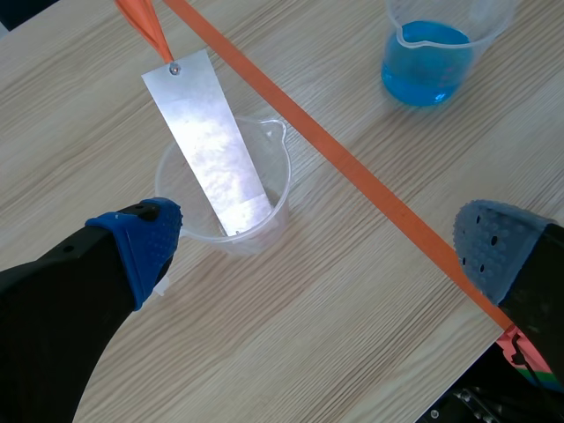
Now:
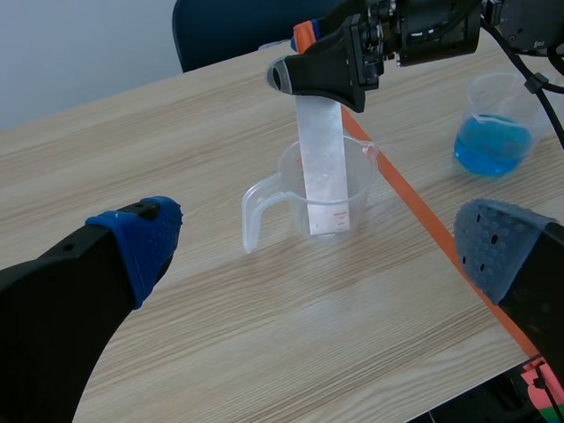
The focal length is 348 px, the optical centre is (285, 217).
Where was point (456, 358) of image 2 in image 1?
[429, 354]
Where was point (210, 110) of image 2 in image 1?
[58, 90]
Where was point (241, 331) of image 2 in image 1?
[183, 395]
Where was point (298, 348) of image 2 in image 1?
[254, 396]
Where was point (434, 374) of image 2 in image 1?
[411, 381]
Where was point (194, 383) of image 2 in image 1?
out of view
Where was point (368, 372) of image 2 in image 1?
[339, 401]
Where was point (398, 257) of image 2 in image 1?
[344, 246]
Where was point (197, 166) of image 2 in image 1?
[66, 181]
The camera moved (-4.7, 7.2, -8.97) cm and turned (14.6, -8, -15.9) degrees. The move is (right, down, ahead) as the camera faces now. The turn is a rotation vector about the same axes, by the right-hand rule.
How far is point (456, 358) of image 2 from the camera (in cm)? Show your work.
In image 1: (429, 354)
Lens distortion: small
Without the rotation = (429, 354) rotated by (-14.6, 8, 15.9) degrees = (452, 539)
Parallax in y = 539 - 358 = 181 px
Pixels from centre = 539 - 217 = 322 px
Depth = (focal length × move down - pixels from centre × move ahead) / parallax = (348 × 7.2 - 322 × (-8.97)) / 181 = (2505.6 - (-2888.34)) / 181 = 5393.94 / 181 = 29.8 cm
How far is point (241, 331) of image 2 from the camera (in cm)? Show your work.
In image 1: (183, 395)
Lens distortion: small
Without the rotation = (183, 395) rotated by (-14.6, 8, 15.9) degrees = (158, 478)
Parallax in y = 478 - 331 = 147 px
Pixels from centre = 478 - 217 = 261 px
Depth = (focal length × move down - pixels from centre × move ahead) / parallax = (348 × 7.2 - 261 × (-8.97)) / 147 = (2505.6 - (-2341.17)) / 147 = 4846.77 / 147 = 33.0 cm
